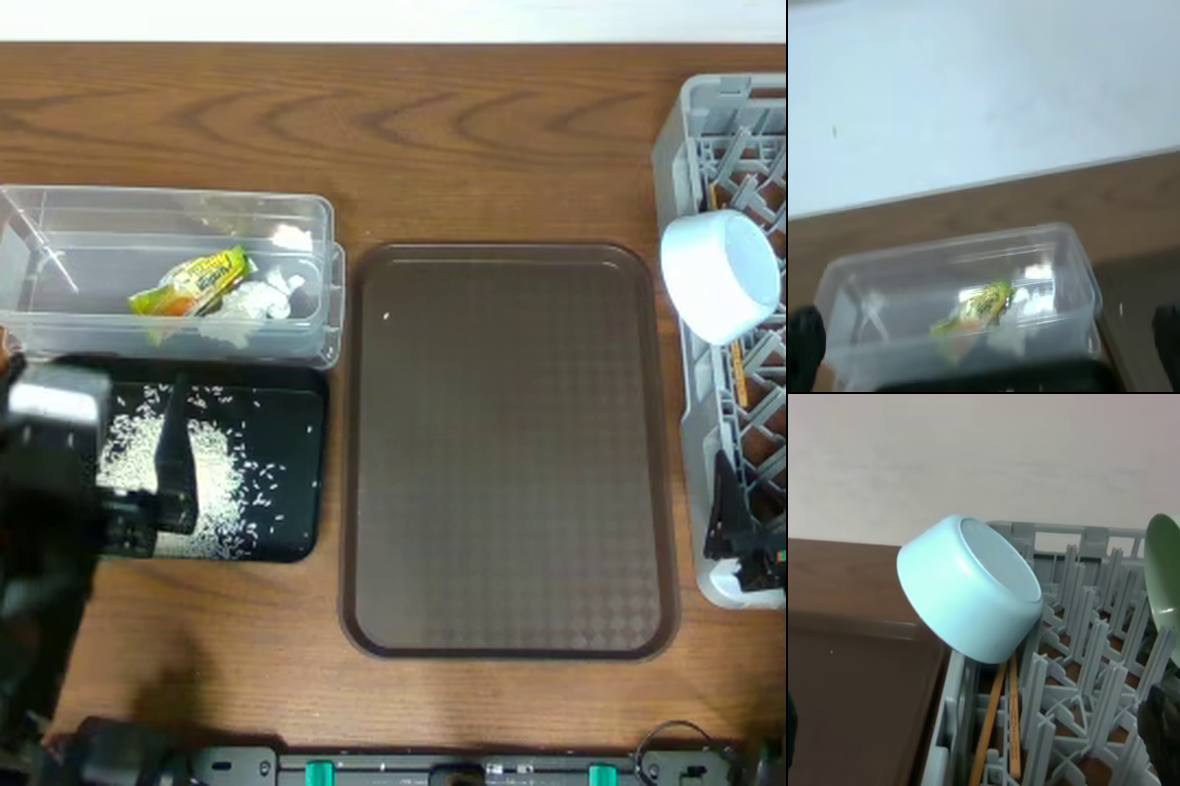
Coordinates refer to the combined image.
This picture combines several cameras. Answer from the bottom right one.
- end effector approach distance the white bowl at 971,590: 12.3 cm.
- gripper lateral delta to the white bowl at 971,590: 0.5 cm right.
